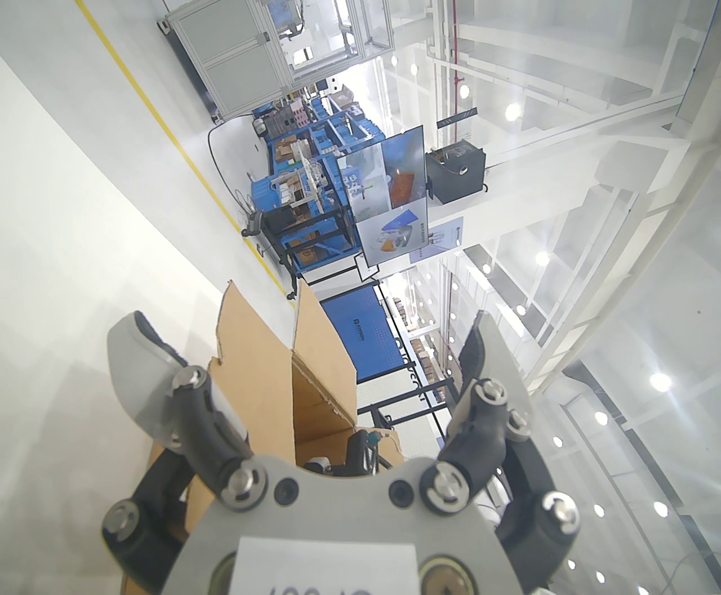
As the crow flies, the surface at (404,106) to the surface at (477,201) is 9.8 feet.
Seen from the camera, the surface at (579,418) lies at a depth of 16.3 feet.
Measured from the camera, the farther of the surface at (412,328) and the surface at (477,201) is the surface at (412,328).
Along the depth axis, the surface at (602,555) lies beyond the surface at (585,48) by 4.5 feet.
